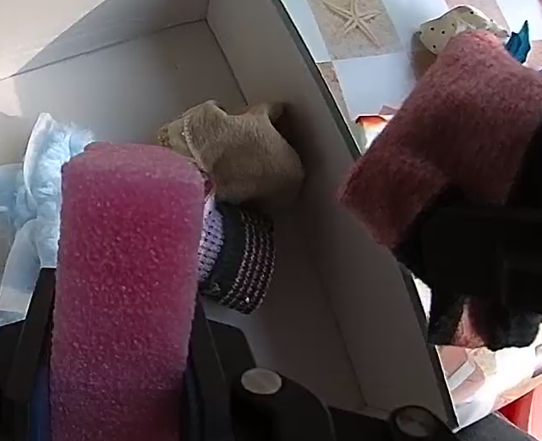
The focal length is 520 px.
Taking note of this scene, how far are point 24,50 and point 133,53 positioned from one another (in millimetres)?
73

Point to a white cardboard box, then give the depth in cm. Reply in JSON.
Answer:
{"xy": [41, 51], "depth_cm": 28.8}

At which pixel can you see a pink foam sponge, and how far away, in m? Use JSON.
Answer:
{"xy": [126, 322], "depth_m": 0.082}

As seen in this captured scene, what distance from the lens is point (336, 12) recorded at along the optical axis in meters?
0.372

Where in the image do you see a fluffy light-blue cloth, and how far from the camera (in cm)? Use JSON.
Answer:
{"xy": [16, 203], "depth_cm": 24.1}

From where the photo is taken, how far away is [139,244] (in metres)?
0.080

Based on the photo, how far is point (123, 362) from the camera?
8.3 cm

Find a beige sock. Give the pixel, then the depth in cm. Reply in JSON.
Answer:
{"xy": [236, 152], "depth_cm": 25.5}

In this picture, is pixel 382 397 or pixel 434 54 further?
pixel 434 54

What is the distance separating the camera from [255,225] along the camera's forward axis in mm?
276

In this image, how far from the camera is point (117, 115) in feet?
1.016

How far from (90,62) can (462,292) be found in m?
0.285

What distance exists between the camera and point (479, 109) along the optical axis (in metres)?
0.105

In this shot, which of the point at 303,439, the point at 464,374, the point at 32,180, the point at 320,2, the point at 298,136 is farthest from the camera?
the point at 320,2

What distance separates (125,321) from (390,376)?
21.4cm

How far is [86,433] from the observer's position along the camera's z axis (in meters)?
0.085

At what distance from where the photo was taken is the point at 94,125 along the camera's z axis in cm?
30.4

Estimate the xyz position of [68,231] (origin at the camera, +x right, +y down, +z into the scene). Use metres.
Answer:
(-0.031, 0.002, 0.076)

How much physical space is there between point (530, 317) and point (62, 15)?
0.913 feet

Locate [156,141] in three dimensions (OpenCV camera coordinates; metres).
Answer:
(-0.071, -0.048, 0.312)

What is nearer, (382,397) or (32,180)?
(32,180)
